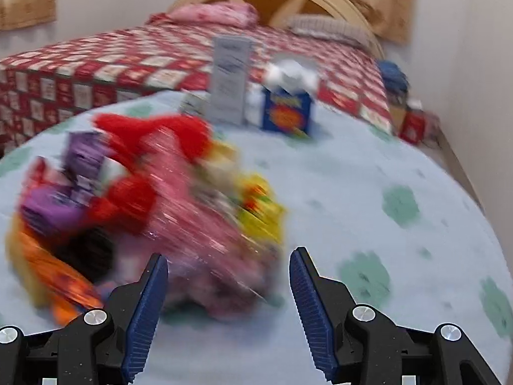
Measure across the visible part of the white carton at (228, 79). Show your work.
True span ≈ 5.6 cm
Endpoints: (209, 78), (249, 82)
Apparent span = √((249 - 209)² + (82 - 78)²) = 40 px
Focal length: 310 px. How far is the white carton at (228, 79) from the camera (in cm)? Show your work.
Depth = focal length × true span / apparent span = 310 × 5.6 / 40 = 43.4 cm
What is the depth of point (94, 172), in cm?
19.4
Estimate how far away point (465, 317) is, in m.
0.164
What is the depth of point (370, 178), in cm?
33.6
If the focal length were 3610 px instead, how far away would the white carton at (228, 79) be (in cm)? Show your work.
Depth = focal length × true span / apparent span = 3610 × 5.6 / 40 = 505.4 cm
